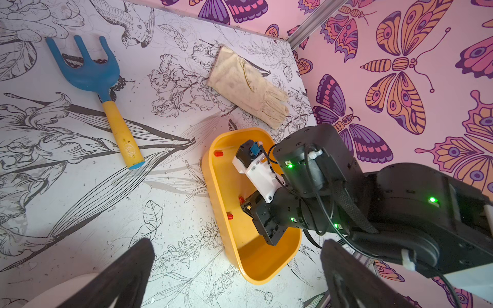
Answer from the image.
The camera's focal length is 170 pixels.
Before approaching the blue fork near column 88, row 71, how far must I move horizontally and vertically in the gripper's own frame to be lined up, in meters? 0.22m to the left and 0.07m up.
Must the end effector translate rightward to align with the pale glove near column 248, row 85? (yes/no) Yes.
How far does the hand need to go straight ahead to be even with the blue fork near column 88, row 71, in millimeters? 215mm.
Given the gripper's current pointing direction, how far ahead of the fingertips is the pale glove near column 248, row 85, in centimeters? 42cm.
